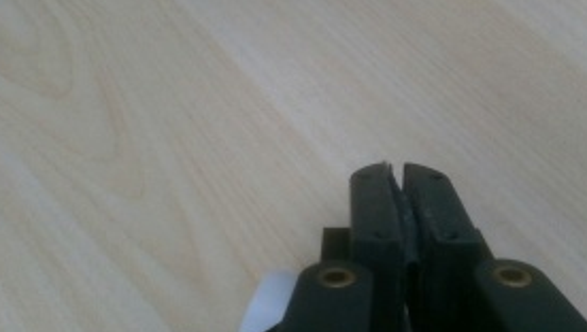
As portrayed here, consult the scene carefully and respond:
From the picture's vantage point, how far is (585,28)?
14.5 centimetres

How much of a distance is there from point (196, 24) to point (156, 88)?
27 millimetres

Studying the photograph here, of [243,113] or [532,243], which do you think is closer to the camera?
[532,243]

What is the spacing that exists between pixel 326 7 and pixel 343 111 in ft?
0.14

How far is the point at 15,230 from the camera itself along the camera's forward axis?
14.2 cm

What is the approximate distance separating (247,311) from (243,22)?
96 millimetres

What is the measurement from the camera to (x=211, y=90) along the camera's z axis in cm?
15.3

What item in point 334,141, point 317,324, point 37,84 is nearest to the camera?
point 317,324

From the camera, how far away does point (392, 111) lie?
0.14 meters

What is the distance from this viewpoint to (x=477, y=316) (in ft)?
0.22

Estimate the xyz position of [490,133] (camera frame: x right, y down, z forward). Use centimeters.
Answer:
(6.0, -1.0, 13.5)

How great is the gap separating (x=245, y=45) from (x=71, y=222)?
76 millimetres

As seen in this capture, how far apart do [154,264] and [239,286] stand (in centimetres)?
2.5

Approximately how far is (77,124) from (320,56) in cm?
7.9

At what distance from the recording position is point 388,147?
137 mm

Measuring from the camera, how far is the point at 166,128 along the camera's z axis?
149mm

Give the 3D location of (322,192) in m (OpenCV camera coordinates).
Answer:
(0.009, 0.008, 0.135)

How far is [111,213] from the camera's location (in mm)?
140

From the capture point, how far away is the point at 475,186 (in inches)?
5.09

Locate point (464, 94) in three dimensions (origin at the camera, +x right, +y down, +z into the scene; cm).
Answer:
(5.4, -2.3, 14.1)

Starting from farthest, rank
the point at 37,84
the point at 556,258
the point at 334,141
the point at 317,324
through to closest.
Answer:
the point at 37,84, the point at 334,141, the point at 556,258, the point at 317,324

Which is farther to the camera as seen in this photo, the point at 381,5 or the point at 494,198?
the point at 381,5

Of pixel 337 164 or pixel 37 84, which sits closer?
pixel 337 164
